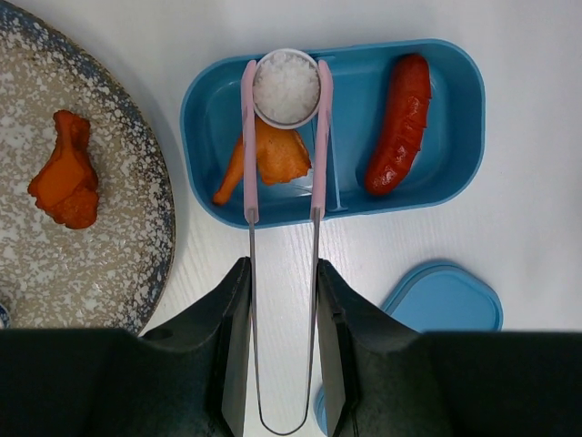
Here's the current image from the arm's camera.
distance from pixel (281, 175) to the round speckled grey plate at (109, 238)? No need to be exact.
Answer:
Measured in 3D, the distance from pixel (281, 175) to the round speckled grey plate at (109, 238) is 13 cm.
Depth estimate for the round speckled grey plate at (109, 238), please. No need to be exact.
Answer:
The estimated depth of the round speckled grey plate at (109, 238) from the camera is 25 cm.
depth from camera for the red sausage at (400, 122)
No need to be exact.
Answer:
The red sausage at (400, 122) has a depth from the camera of 23 cm.
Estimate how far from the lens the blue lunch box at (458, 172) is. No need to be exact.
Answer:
Seen from the camera, the blue lunch box at (458, 172) lies at a depth of 24 cm.
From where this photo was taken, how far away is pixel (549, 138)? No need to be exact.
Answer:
Pixel (549, 138) has a depth from the camera of 27 cm.
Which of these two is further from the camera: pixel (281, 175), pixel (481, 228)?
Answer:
Of pixel (281, 175) and pixel (481, 228), the camera is farther from pixel (481, 228).
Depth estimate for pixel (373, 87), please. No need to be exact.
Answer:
The estimated depth of pixel (373, 87) from the camera is 25 cm.
